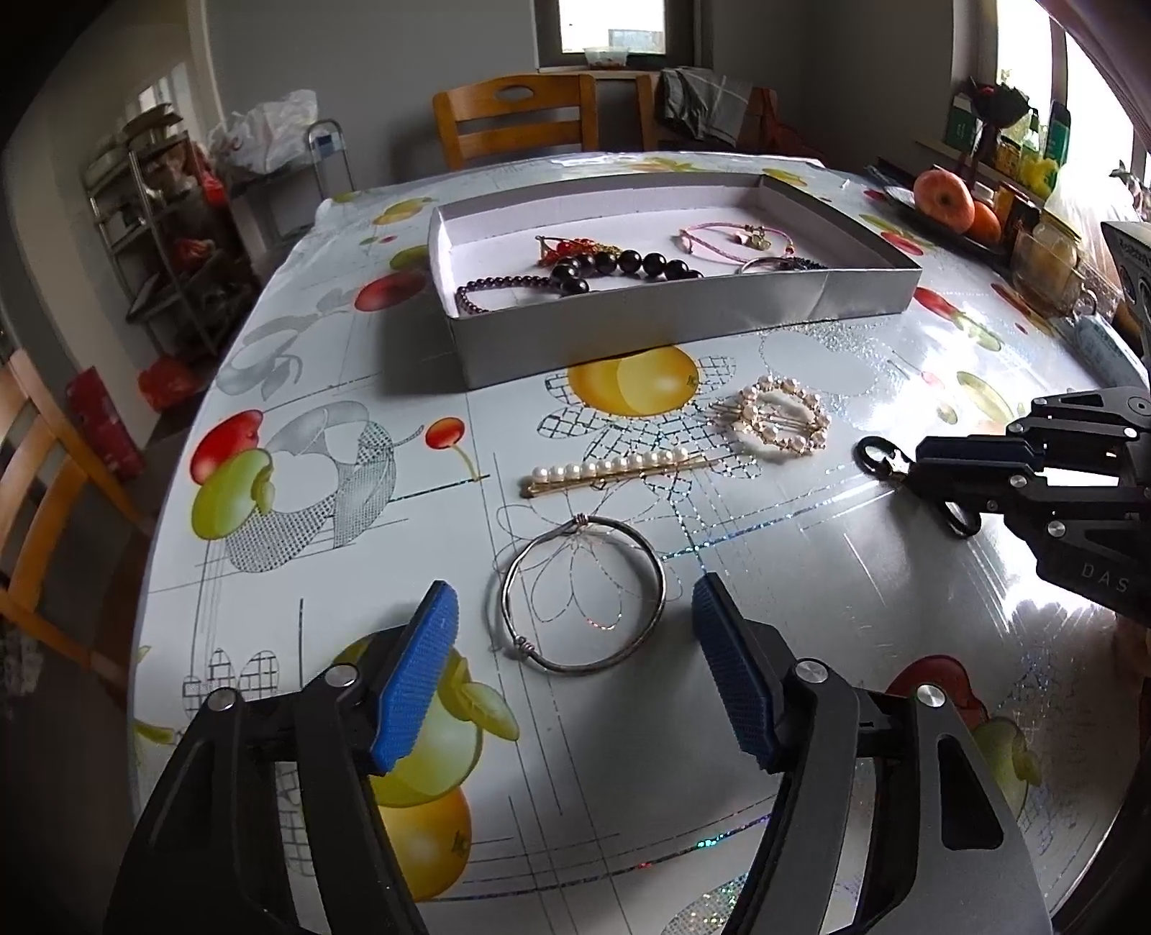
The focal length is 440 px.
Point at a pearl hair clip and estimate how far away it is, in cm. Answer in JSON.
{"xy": [665, 459], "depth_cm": 15.5}
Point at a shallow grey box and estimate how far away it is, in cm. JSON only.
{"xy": [485, 235], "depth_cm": 29.9}
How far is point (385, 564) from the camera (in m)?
0.138
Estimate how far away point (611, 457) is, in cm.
16.2
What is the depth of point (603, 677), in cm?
11.3
